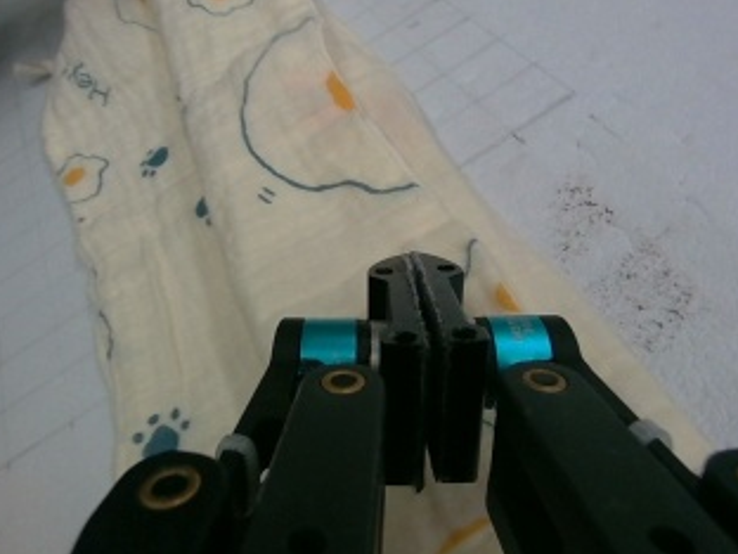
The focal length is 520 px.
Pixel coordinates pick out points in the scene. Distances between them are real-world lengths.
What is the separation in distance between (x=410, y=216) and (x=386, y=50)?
0.088 m

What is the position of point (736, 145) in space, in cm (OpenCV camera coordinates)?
(10.0, -3.6, 14.2)

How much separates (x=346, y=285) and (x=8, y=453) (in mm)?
124

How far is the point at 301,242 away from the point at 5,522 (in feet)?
0.397

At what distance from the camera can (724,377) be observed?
0.379ft

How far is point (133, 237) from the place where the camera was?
0.636 feet

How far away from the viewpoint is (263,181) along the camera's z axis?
0.176 m

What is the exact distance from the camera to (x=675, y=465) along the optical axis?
0.201ft

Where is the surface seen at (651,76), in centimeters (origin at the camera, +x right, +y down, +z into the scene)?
(8.8, -6.2, 16.1)

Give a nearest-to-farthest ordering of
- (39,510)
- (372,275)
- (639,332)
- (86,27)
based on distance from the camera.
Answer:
1. (372,275)
2. (639,332)
3. (39,510)
4. (86,27)

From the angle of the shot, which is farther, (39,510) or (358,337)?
(39,510)

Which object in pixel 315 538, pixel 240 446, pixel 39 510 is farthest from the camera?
pixel 39 510

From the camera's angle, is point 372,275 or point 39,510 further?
point 39,510

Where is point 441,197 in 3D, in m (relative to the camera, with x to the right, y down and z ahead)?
(0.022, -0.025, 0.162)

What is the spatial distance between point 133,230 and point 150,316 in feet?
0.139

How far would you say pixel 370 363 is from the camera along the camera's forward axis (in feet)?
0.268

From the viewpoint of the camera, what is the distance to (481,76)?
0.182 m

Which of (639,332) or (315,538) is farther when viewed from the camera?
(639,332)

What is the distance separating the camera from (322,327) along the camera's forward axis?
85mm

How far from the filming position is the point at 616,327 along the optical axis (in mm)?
128

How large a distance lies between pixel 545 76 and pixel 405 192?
6.4cm

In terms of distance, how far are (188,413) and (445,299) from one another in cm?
9.7

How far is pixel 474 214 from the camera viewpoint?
15.5cm
